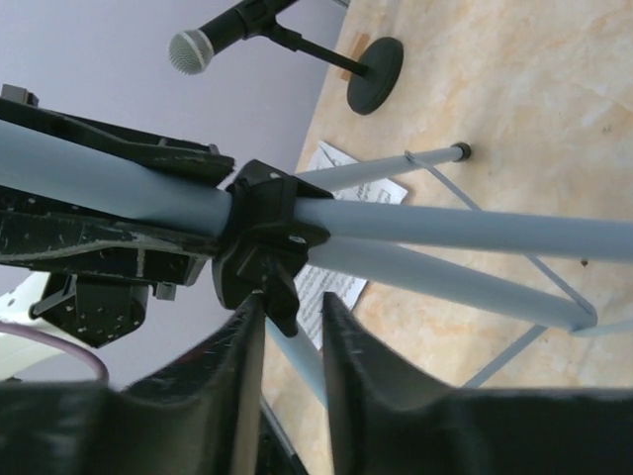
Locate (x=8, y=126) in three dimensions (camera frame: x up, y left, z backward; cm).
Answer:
(3.3, 9.2, -12.4)

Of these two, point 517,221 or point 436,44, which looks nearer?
point 517,221

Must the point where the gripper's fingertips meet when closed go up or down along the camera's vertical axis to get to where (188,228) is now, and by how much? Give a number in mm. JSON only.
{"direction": "up", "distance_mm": 25}

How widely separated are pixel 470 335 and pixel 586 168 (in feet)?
0.530

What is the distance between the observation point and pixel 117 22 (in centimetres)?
68.3

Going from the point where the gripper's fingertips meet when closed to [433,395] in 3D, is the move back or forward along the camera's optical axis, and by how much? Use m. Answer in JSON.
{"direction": "back", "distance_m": 0.084}

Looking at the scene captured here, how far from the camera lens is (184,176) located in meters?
0.143

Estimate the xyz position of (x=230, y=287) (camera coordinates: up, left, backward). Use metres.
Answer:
(-0.018, 0.031, -0.153)

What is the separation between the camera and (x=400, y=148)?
21.01 inches

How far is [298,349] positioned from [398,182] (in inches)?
14.71

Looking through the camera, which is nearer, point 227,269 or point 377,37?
point 227,269

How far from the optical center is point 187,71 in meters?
0.507

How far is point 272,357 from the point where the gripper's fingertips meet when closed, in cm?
57.6

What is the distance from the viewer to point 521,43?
1.340 feet

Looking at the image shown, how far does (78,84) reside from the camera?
2.220 ft

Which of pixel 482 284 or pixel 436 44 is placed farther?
pixel 436 44

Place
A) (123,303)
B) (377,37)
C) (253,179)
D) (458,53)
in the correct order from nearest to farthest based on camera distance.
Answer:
(253,179)
(123,303)
(458,53)
(377,37)

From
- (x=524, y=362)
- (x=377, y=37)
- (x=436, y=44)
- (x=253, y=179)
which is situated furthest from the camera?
(x=377, y=37)

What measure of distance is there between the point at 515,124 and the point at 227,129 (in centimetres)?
54.1

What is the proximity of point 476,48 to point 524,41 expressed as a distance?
2.45 inches

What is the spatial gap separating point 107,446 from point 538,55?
450mm

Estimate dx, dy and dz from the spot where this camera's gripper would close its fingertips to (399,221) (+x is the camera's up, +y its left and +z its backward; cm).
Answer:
(2.7, -3.4, 0.9)

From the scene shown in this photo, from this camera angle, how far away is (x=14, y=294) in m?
0.325

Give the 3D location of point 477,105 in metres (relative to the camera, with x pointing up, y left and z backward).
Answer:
(0.134, -0.163, -0.438)

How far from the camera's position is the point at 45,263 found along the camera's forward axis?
0.583 feet

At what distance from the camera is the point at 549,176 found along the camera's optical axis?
1.142 feet

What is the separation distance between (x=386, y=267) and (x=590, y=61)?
11.44 inches
